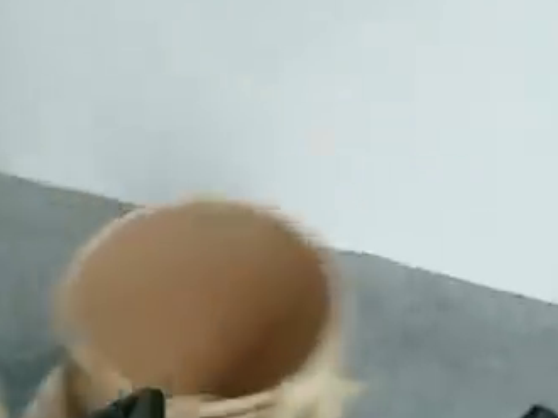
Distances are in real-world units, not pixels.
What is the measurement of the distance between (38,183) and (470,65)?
29.6 centimetres

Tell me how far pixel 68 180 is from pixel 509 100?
0.29 metres

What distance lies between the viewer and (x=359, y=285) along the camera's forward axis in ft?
1.54

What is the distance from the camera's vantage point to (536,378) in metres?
0.42

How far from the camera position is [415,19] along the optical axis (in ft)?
1.34

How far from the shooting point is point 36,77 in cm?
48.8

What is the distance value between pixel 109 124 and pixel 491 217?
24.4 cm

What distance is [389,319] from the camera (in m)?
0.45

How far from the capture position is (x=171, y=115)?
0.48m

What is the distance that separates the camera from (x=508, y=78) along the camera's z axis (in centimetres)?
41.3

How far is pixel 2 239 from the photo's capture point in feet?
1.55

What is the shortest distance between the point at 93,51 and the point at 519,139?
0.829ft

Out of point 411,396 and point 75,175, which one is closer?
point 411,396

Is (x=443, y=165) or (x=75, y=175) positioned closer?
(x=443, y=165)

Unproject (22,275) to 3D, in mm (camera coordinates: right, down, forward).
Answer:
(-154, 39, 449)

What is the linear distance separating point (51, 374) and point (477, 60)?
27.4cm

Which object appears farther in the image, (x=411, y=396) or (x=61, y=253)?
(x=61, y=253)

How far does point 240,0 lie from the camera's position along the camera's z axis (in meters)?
0.43

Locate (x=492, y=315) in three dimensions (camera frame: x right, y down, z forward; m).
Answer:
(0.126, 0.063, 0.460)

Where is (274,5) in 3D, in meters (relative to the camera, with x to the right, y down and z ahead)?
(-0.003, -0.110, 0.424)

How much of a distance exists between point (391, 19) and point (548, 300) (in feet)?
0.65
